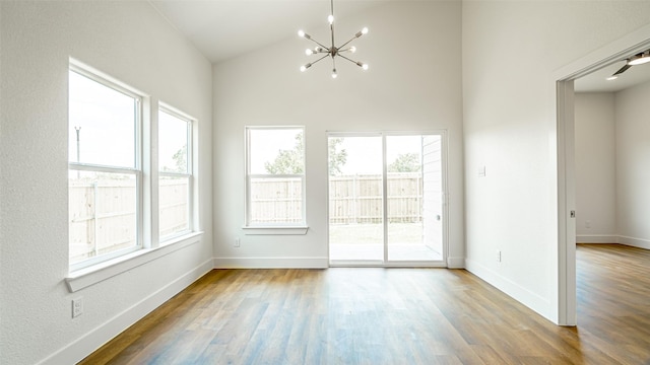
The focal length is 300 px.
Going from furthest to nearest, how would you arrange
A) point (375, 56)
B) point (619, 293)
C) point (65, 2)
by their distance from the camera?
point (375, 56) → point (619, 293) → point (65, 2)

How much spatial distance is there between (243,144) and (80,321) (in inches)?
111

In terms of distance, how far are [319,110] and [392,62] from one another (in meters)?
1.29

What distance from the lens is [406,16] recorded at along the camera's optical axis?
4.38 meters

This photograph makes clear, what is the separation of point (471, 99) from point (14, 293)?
483 cm

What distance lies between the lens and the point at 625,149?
5.62 metres

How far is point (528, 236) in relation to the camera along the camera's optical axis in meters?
2.95

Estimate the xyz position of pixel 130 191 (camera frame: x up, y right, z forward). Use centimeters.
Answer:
(-8, -187, 283)

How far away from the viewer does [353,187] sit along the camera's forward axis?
177 inches

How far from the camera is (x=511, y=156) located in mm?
3219

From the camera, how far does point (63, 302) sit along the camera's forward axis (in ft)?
6.53

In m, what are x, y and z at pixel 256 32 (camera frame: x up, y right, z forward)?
(2.03, -0.93, 4.00)

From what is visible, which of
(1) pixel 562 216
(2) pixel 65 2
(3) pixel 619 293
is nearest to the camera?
(2) pixel 65 2

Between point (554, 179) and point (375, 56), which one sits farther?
point (375, 56)

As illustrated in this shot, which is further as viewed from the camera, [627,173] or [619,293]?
[627,173]

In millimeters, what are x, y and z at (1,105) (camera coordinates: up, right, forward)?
(419, -1769, 1616)

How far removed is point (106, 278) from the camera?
7.69 feet

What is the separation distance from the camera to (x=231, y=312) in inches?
112

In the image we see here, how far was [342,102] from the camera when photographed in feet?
14.4

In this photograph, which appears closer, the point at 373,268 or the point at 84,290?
the point at 84,290

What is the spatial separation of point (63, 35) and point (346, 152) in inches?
130

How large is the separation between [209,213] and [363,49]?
3.32 m

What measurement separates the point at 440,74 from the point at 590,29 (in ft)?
7.06
